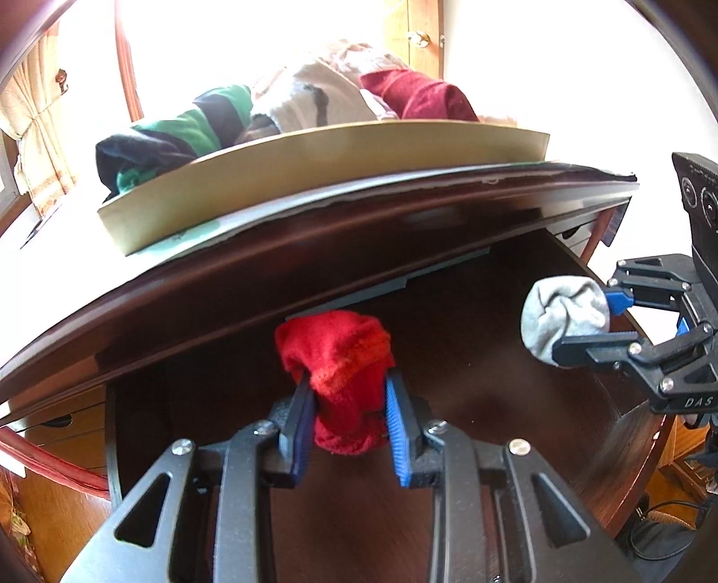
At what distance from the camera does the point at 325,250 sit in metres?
0.11

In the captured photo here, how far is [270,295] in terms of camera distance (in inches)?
4.72

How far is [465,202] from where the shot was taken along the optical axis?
12.8cm

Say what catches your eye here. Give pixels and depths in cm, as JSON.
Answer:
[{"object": "open dark wooden drawer", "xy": [471, 359], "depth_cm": 22.6}, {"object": "grey roll", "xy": [563, 316], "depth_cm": 11.1}, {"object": "shallow tan box", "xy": [314, 166], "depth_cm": 11.3}, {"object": "rolled red underwear", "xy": [341, 359], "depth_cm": 10.4}]

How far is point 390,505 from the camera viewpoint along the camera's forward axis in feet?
0.50

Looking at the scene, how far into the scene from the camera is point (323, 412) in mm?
107

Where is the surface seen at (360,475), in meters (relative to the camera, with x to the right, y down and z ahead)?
(0.006, 0.119, 0.168)

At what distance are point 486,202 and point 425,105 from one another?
0.232 feet

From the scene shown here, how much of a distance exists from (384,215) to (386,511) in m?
0.18

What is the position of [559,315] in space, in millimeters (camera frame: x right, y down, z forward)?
(107, 4, 112)

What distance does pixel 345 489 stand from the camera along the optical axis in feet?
0.53

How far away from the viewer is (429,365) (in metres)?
0.23

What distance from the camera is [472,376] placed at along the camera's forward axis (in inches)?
8.44

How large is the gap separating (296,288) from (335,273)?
0.064 ft

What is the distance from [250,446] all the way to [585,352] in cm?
15.2

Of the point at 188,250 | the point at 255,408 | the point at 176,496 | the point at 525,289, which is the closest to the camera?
the point at 176,496

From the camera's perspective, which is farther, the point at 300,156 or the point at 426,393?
the point at 426,393

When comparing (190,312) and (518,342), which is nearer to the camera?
(190,312)
